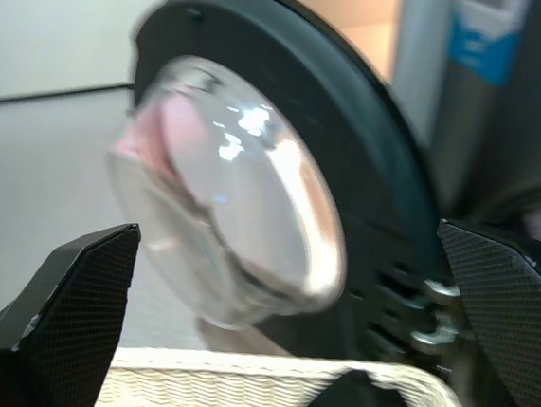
(1) What is the distance between the camera and the spot at pixel column 388, row 138?
[A] 12.8 cm
[B] 25.2 cm
Solution: [B]
(2) What is the distance between the camera and the spot at pixel column 202, row 246?
[A] 35.1 cm
[B] 49.9 cm
Solution: [A]
(3) What is the distance between the camera and the spot at pixel column 329, row 76?
[A] 45.5 cm
[B] 25.4 cm
Solution: [B]
(4) What is the distance between the camera and the spot at pixel column 458, row 231?
[A] 19.5 cm
[B] 9.7 cm
Solution: [B]
(5) What is the distance between the camera and the spot at pixel column 282, row 135?
[A] 41.8 cm
[B] 29.7 cm
[C] 21.1 cm
[D] 15.0 cm
Solution: [B]
(6) What is the distance between the camera and the spot at pixel column 290, row 203?
[A] 66.1 cm
[B] 13.8 cm
[C] 30.2 cm
[D] 144.5 cm
Solution: [C]
(7) the spot at pixel column 367, row 64 further than 51 cm from cam
[A] No
[B] Yes
Solution: [A]
